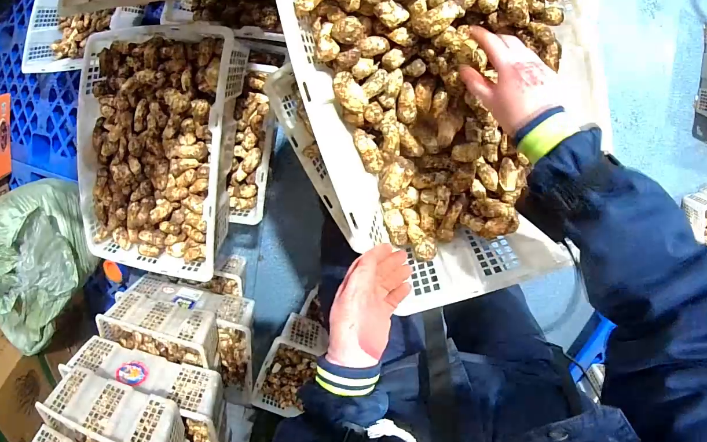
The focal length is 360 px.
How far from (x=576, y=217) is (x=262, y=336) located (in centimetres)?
128.2

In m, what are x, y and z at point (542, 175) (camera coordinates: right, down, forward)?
(0.169, -0.046, 0.292)

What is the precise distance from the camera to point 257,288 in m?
1.24

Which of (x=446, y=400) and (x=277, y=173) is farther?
(x=277, y=173)

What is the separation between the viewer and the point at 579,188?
0.27m

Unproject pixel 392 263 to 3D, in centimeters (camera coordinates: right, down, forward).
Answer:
(4.6, 5.1, 42.3)

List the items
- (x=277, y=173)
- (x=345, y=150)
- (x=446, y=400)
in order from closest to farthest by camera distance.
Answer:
(x=446, y=400) → (x=345, y=150) → (x=277, y=173)

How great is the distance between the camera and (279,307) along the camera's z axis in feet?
4.10

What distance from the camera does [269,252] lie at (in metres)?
1.17

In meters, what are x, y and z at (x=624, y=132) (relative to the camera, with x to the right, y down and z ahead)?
(0.895, -0.338, 0.929)

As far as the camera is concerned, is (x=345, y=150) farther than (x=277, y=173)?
No

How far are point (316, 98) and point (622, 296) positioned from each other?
377 mm

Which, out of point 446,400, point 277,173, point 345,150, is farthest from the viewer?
point 277,173

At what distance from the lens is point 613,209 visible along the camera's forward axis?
0.783ft

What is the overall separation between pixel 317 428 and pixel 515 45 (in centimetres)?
45.4

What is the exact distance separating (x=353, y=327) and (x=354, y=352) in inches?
1.04

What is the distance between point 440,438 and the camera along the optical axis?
331 mm

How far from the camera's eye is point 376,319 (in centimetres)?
40.2

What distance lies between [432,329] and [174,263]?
53.5cm

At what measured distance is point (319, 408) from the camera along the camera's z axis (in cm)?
32.9

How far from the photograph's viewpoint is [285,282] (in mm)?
1210

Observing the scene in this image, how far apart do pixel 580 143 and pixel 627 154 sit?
103.7cm
